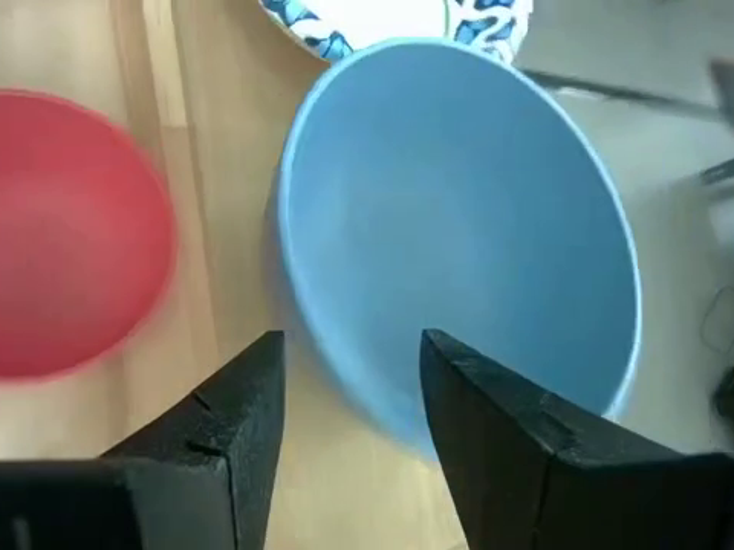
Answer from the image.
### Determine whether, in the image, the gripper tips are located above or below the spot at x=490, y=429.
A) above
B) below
A

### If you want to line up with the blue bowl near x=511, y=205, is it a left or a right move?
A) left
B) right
B

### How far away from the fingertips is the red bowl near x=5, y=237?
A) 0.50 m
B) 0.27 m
B

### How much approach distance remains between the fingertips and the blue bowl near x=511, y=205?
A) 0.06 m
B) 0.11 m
B

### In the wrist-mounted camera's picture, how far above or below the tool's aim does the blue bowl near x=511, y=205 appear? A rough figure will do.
up 0.01 m

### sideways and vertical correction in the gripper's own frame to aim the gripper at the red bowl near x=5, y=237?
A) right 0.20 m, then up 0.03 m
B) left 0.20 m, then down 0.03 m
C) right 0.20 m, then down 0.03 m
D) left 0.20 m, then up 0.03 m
B

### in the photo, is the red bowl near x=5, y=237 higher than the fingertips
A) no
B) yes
B

